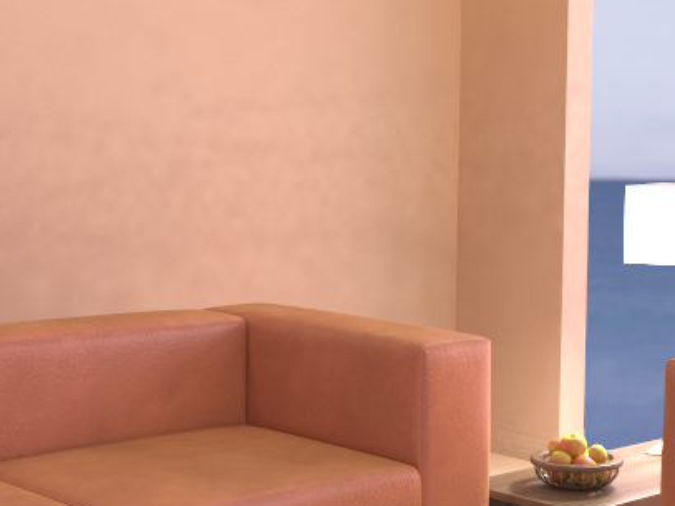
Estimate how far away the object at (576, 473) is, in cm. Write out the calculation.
Endpoints: (530, 459), (622, 465)
Physical size ≈ 23.3 cm
Size in the image = √((622 − 530)² + (465 − 459)²) = 92 px
Focal length ≈ 1470 px
Depth = focal length × physical size ÷ size in the image = 1470 × 23.3 ÷ 92 = 372.3 cm
